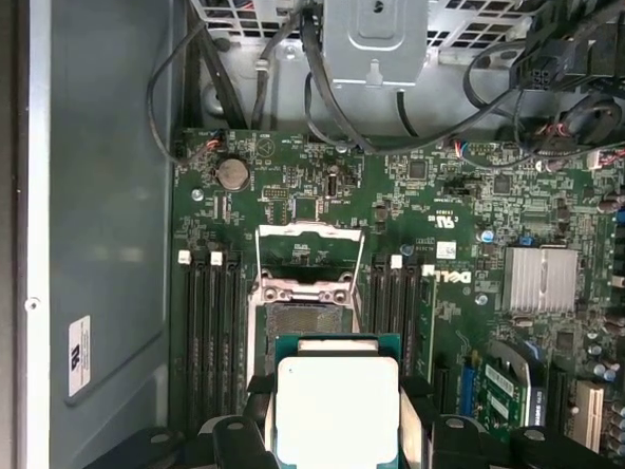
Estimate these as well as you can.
what is distance of the surface at 518,171 to the camera
Options: 28.5 cm | 54.9 cm | 14.8 cm | 7.7 cm
=> 28.5 cm
How far from the camera would you say the ribbed silver heat sink at pixel 544,280 is?
Options: 27.9 cm | 54.8 cm
=> 27.9 cm
How far is the surface at 376,35 to the socket at pixel 303,305?
Options: 8.3 cm | 2.0 cm | 17.1 cm | 4.0 cm
=> 17.1 cm
depth from camera for the socket at pixel 303,305
Options: 13.1 cm | 28.4 cm | 61.7 cm | 133.9 cm
=> 28.4 cm
camera to the surface at 496,244 distance pls
Options: 238.2 cm | 28.8 cm | 58.2 cm | 117.7 cm
=> 28.8 cm
camera to the cpu at pixel 336,412 distance pls
Options: 4.7 cm | 14.2 cm | 8.2 cm
=> 14.2 cm
